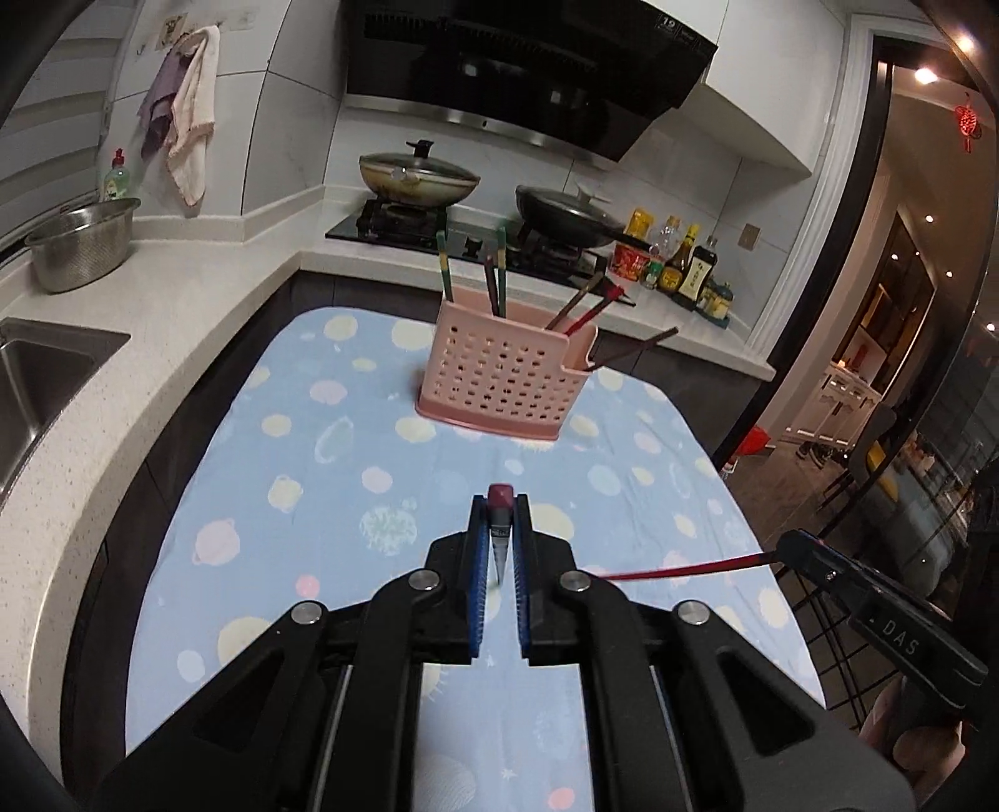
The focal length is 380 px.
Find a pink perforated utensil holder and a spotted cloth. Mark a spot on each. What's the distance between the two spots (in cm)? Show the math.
Pink perforated utensil holder: pixel (507, 376), depth ≈ 41.9 cm
Spotted cloth: pixel (324, 489), depth ≈ 31.9 cm
Difference across the image ≈ 20.0 cm
Depth difference = 41.9 − 31.9 = 10.0 cm
Distance = √(difference across the image² + depth difference²) = √(20.0² + 10.0²) = 22.4 cm
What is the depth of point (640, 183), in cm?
114.5
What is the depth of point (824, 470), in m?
2.540
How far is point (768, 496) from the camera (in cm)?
196.3
